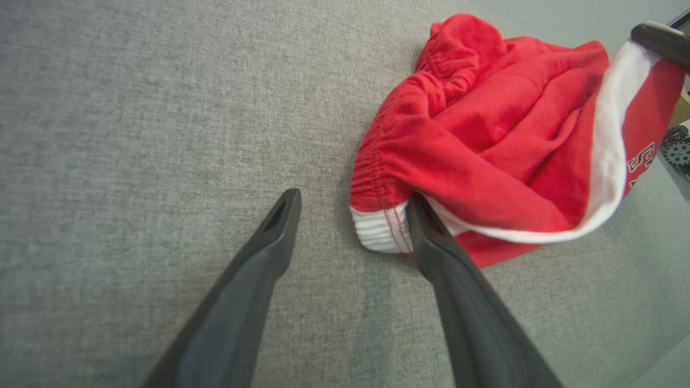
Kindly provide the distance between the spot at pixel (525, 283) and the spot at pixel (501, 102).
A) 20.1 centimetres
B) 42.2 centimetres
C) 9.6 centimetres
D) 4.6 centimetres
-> C) 9.6 centimetres
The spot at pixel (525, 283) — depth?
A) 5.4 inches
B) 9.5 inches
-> A) 5.4 inches
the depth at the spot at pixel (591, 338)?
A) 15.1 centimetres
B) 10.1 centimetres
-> A) 15.1 centimetres
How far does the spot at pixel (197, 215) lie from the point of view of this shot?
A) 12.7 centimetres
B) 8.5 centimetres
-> B) 8.5 centimetres
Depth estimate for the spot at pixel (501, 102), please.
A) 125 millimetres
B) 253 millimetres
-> A) 125 millimetres
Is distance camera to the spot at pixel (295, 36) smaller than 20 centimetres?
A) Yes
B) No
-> A) Yes
